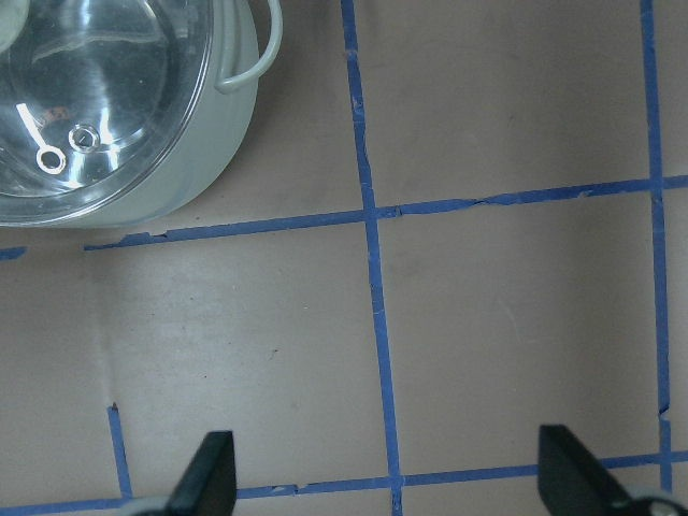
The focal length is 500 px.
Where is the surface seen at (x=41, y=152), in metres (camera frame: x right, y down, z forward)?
(-0.222, -0.074, 0.355)

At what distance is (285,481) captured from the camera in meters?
0.449

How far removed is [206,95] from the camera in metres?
0.285

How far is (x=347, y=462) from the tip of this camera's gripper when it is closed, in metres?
0.313

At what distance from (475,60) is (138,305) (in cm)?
35.5

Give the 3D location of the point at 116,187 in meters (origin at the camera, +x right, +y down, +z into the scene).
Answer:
(-0.133, -0.038, 0.283)

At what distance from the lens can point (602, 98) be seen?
0.406 m

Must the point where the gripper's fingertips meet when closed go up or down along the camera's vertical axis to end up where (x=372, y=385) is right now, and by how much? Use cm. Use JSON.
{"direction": "down", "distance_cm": 5.5}

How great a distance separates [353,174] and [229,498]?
313mm

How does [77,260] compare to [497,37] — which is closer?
[497,37]

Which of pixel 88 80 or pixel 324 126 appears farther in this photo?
pixel 324 126

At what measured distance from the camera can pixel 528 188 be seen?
0.415m

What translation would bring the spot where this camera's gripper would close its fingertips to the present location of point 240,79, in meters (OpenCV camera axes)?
(-0.076, -0.163, 0.132)

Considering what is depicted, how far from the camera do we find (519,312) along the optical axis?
427mm

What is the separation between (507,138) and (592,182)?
8.0 cm

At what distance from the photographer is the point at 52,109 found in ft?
1.170

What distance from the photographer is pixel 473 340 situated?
431 millimetres

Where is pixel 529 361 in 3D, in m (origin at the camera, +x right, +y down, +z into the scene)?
(0.155, 0.093, 0.431)

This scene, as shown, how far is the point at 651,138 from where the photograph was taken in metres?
0.408

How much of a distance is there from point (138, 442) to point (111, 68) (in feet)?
1.046

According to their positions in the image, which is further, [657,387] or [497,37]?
[657,387]

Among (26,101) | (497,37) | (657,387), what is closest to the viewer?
(26,101)

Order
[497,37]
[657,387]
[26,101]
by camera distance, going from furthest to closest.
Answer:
[657,387] → [497,37] → [26,101]

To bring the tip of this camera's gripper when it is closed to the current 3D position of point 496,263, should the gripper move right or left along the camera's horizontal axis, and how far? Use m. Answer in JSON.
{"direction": "right", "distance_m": 0.113}

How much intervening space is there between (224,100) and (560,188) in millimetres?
278

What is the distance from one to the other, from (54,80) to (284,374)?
290 mm

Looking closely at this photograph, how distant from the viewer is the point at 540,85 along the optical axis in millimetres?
406
